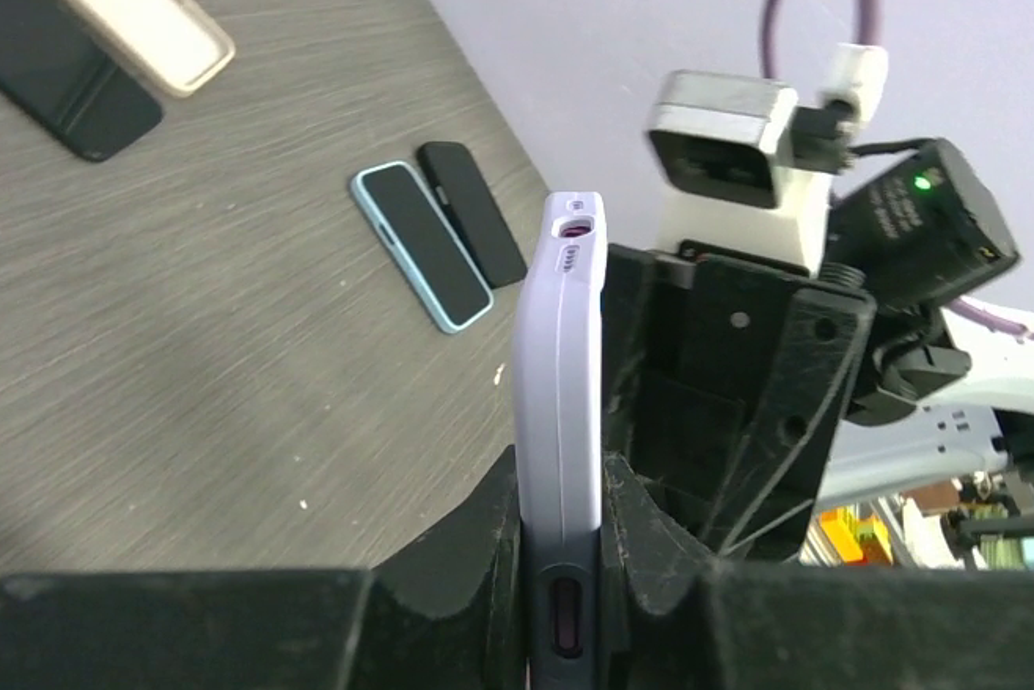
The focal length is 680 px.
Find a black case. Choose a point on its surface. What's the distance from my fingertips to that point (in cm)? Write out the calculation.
Where the fingertips would meet: pixel (556, 453), depth ≈ 14.9 cm
Black case: pixel (447, 162), depth ≈ 64.9 cm
Forward = object depth - fingertip depth = 64.9 - 14.9 = 50.0 cm
Right of the fingertips ≈ -11.5 cm
Down from the fingertips ≈ -21.7 cm
Total distance = √(forward² + right² + down²) = √(50.0² + (-11.5)² + (-21.7)²) = 55.7 cm
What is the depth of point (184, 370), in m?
0.39
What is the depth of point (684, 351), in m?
0.25
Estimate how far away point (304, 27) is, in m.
0.58
